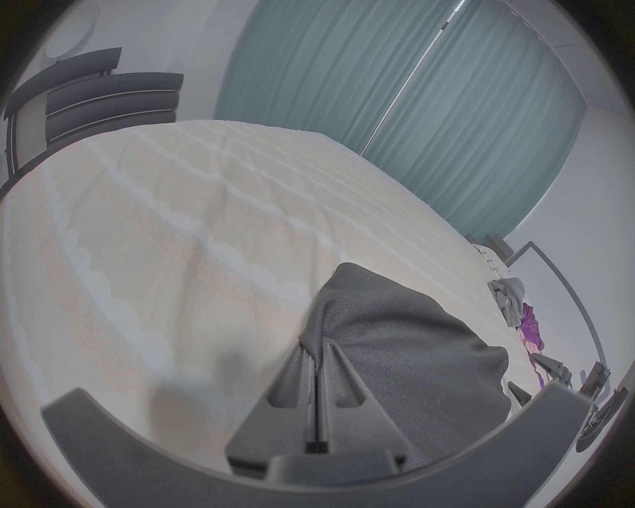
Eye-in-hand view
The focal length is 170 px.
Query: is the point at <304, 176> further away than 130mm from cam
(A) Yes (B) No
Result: A
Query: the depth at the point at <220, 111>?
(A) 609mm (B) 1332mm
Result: B
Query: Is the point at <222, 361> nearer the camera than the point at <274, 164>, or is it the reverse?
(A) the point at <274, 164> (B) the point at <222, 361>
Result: B
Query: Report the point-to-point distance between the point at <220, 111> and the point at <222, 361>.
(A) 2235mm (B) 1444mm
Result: A
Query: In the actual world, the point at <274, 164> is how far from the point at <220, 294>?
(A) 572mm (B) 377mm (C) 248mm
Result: C
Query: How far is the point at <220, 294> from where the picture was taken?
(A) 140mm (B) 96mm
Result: B
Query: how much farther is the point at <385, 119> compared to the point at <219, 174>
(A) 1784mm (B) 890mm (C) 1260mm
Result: B
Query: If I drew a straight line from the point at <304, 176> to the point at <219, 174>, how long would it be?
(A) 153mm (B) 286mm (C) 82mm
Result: A
